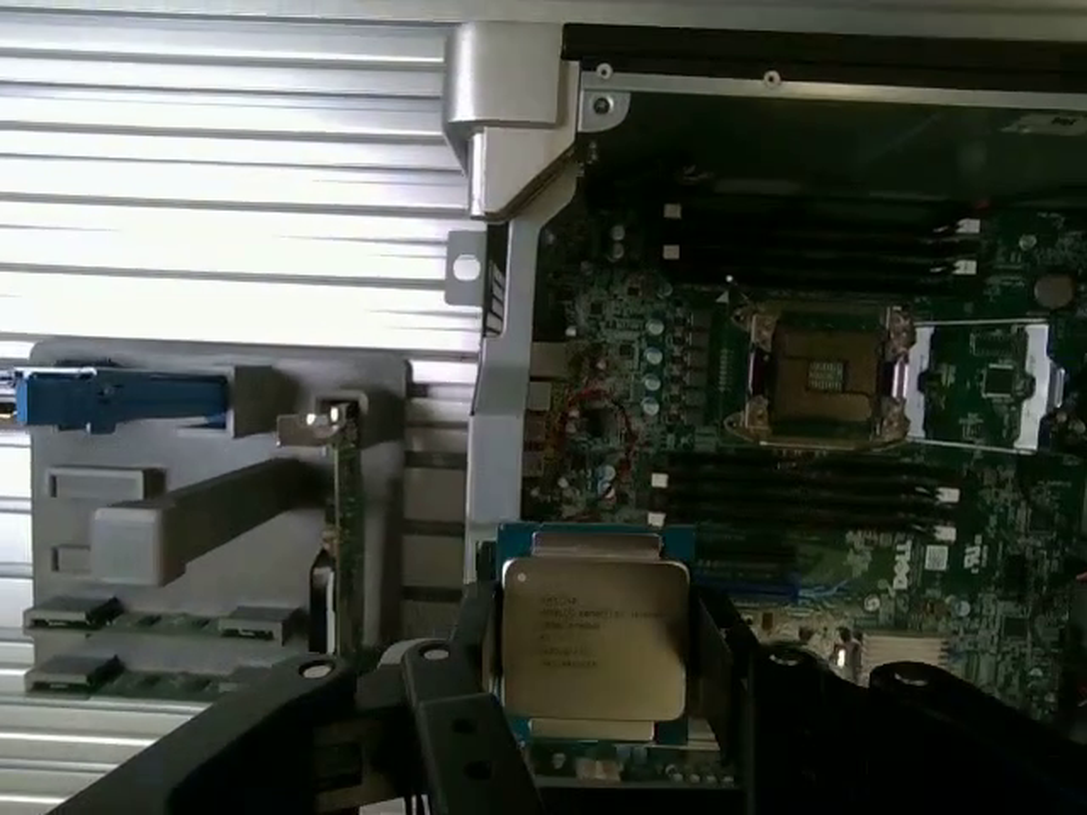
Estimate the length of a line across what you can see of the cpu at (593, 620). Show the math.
Real span: about 4.4 cm
Edges: (591, 741), (596, 526)
Span in pixels = sqrt((596 - 591)^2 + (741 - 526)^2) = 215 px
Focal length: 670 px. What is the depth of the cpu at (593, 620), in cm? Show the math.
Distance from the camera = focal length * real span / span in pixels = 670 * 4.4 / 215 = 13.7 cm
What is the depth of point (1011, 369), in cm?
35.4
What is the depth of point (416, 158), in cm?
36.6
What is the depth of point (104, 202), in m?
0.375
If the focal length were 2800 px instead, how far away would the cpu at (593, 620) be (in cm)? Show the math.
Distance from the camera = focal length * real span / span in pixels = 2800 * 4.4 / 215 = 57.3 cm
